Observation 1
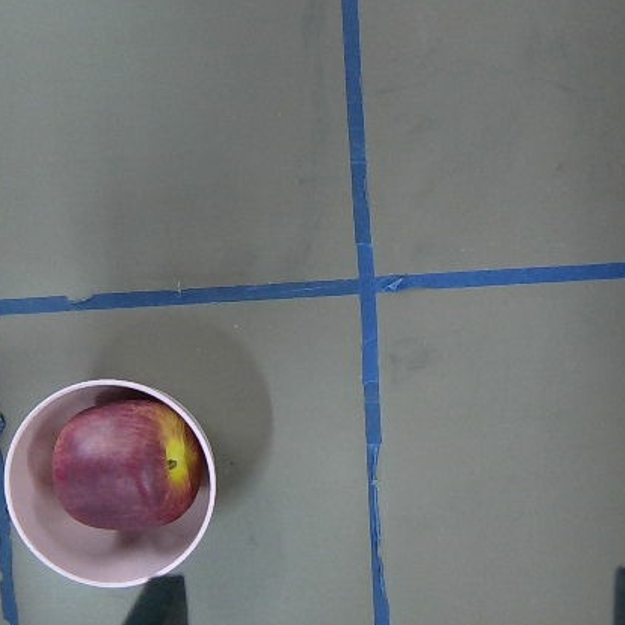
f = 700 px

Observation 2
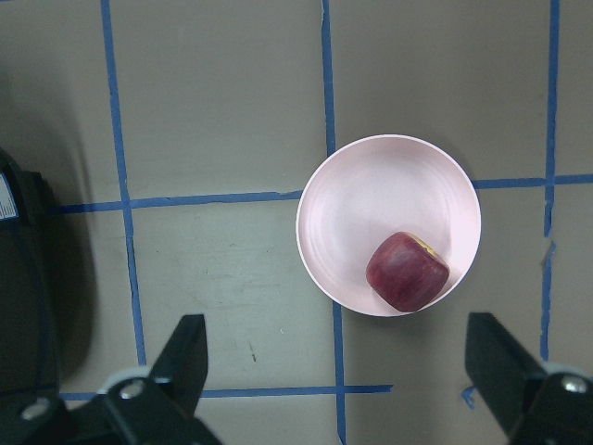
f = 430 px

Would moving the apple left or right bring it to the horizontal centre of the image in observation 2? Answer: Left
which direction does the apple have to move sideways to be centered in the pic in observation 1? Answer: Right
